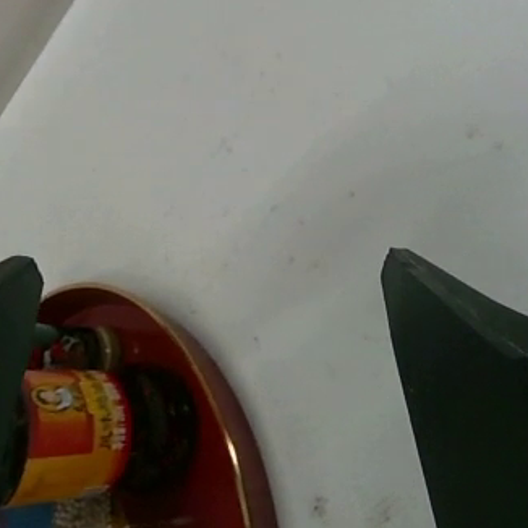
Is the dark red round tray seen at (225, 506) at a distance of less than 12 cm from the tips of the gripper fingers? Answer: No.
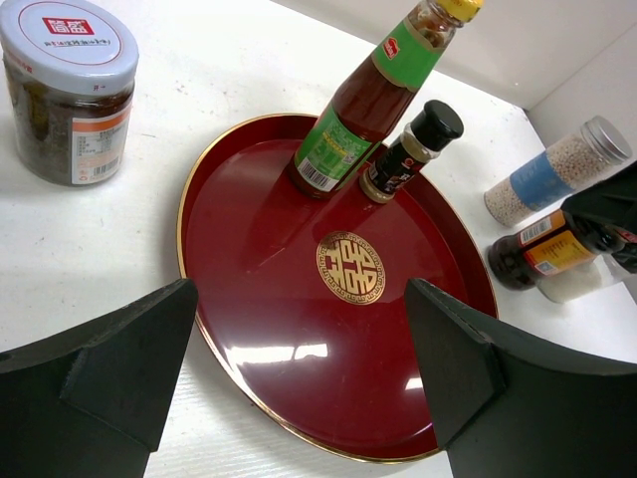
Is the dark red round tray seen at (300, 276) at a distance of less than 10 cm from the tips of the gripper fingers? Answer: No.
